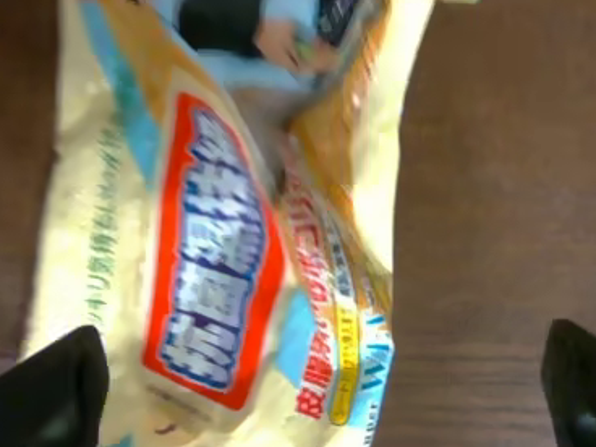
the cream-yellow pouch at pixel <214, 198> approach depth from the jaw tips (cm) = 5.3
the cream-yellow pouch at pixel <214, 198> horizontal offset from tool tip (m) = left: 0.030
